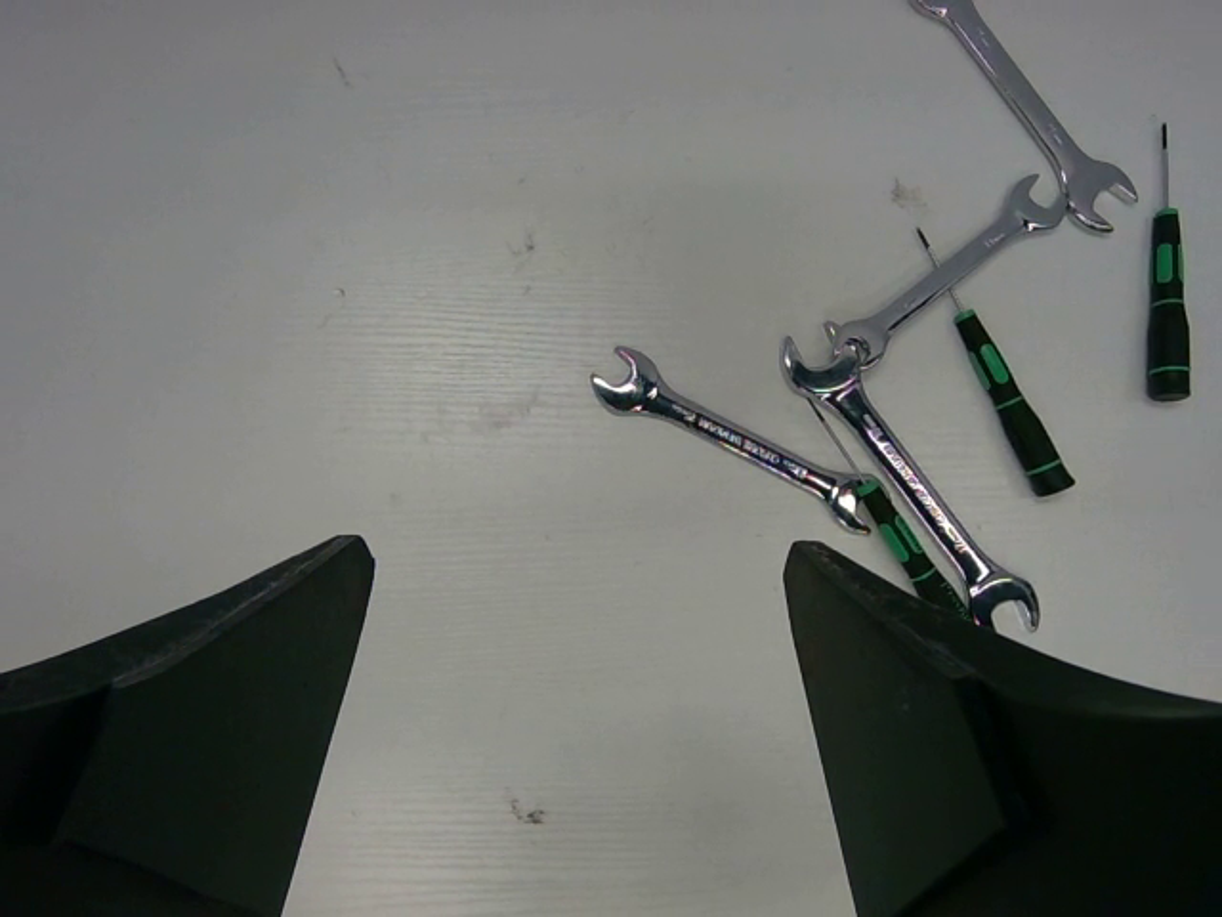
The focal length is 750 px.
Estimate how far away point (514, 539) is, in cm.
35.7
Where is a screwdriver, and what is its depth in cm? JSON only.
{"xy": [1033, 447], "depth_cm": 35.4}
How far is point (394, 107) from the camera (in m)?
0.376
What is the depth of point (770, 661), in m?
0.354
